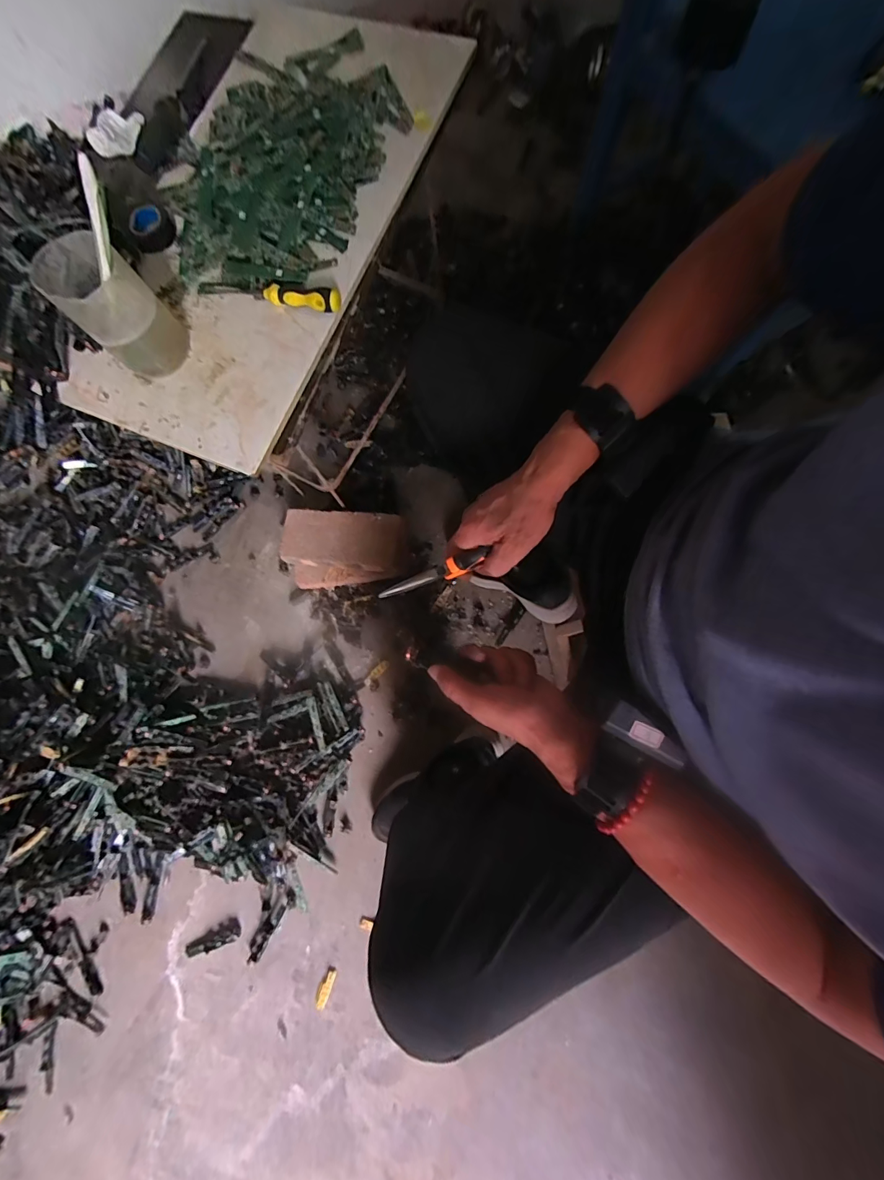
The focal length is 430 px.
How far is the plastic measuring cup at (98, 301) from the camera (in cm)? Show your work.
Endpoints: (45, 244), (182, 365)
Physical span: about 17.5 cm
Span in pixels = sqrt((182 - 45)^2 + (365 - 244)^2) = 183 px
Distance = focal length * physical span / span in pixels = 430 * 17.5 / 183 = 41.1 cm
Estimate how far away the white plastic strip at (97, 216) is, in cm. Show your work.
Endpoints: (84, 152), (109, 278)
Physical span: about 10.7 cm
Span in pixels = sqrt((109 - 84)^2 + (278 - 152)^2) = 128 px
Distance = focal length * physical span / span in pixels = 430 * 10.7 / 128 = 35.9 cm
